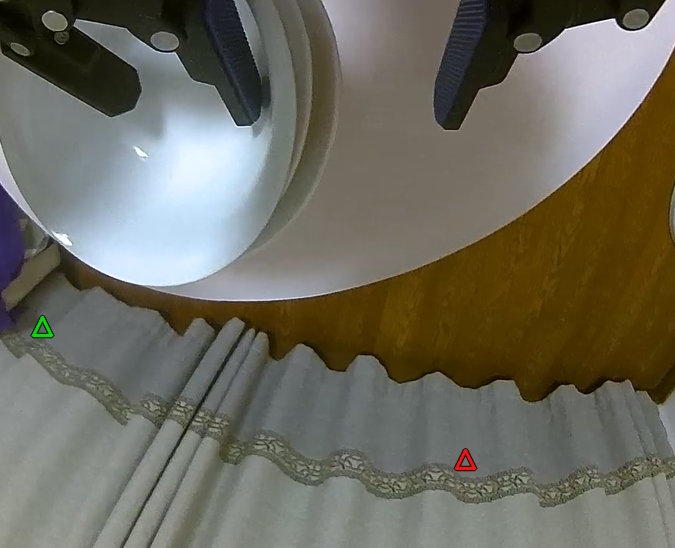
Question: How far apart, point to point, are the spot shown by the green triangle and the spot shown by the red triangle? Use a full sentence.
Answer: From the spot shown by the green triangle to the spot shown by the red triangle it is 118.2 cm.

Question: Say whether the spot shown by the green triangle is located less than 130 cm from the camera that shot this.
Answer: Yes.

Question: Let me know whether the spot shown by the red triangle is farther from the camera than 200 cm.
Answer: No.

